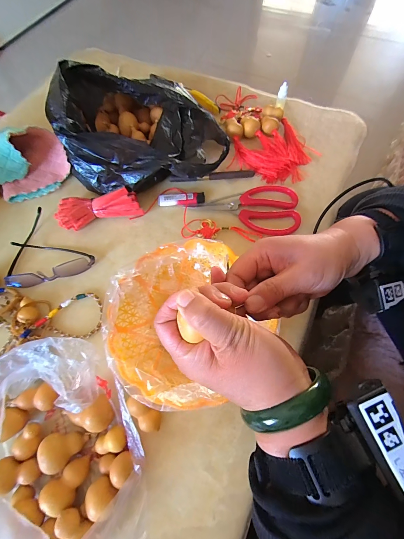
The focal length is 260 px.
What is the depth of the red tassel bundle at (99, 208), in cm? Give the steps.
Opposite edges: (54, 218), (138, 202)
Physical size ≈ 14.4 cm
Size in pixels = √((138 - 54)² + (218 - 202)²) = 86 px
Depth = focal length · physical size / size in pixels = 260 · 14.4 / 86 = 43.5 cm
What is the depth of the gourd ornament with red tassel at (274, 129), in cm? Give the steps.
Opposite edges: (216, 101), (319, 155)
Physical size ≈ 23.0 cm
Size in pixels = √((319 - 216)² + (155 - 101)²) = 116 px
Depth = focal length · physical size / size in pixels = 260 · 23.0 / 116 = 51.6 cm
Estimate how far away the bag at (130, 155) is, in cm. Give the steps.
Opposite edges: (51, 127), (222, 128)
Physical size ≈ 29.0 cm
Size in pixels = √((222 - 51)² + (128 - 127)²) = 171 px
Depth = focal length · physical size / size in pixels = 260 · 29.0 / 171 = 44.1 cm
